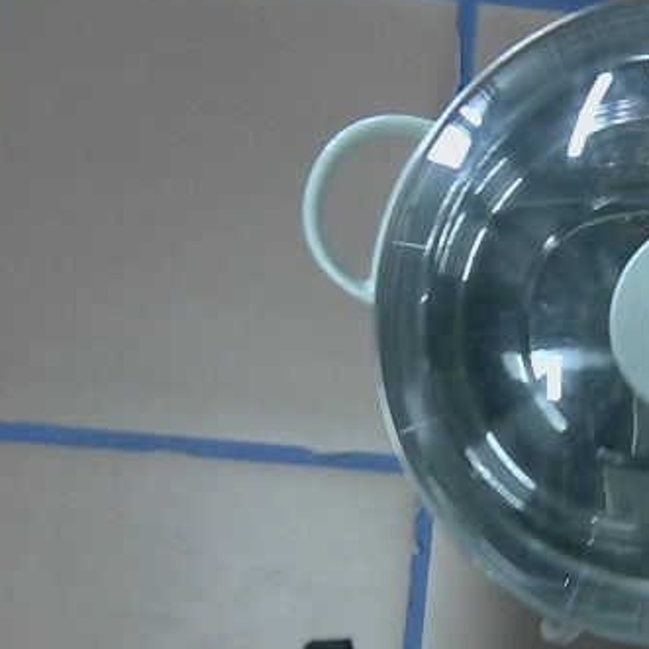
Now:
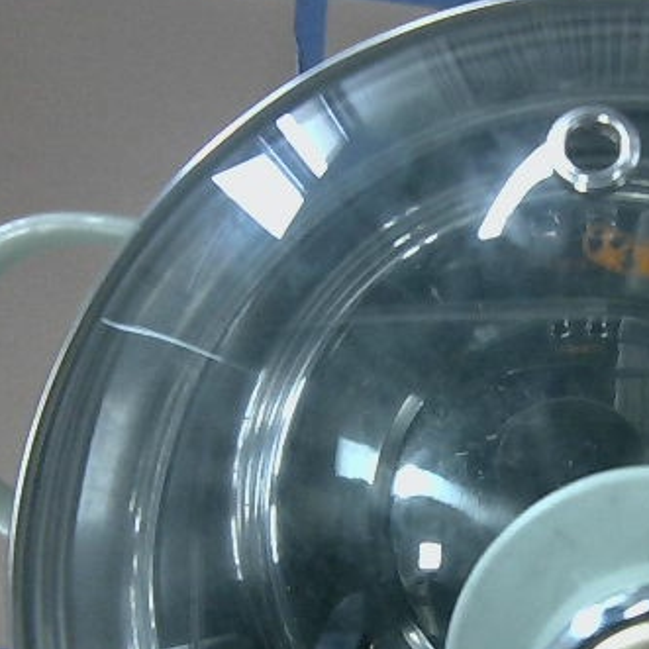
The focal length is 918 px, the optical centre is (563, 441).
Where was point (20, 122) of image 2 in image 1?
[279, 89]
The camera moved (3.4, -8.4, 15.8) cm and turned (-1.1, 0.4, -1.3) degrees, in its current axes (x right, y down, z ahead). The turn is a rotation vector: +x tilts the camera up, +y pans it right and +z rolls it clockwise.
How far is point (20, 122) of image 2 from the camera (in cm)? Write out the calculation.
In image 1: (279, 89)
Lens distortion: small
Corrected for the turn = (279, 89) rotated by (1.1, -0.4, 1.3) degrees = (278, 61)
Shift in x = 278 − 20 = 258 px
Pixels from centre = 278 − 563 = -285 px
Depth = (focal length × move right − pixels from centre × move ahead) / shift = (918 × 3.4 − (-285) × 15.8) / 258 = (3121.2 − (-4503)) / 258 = 7624.2 / 258 = 29.6 cm
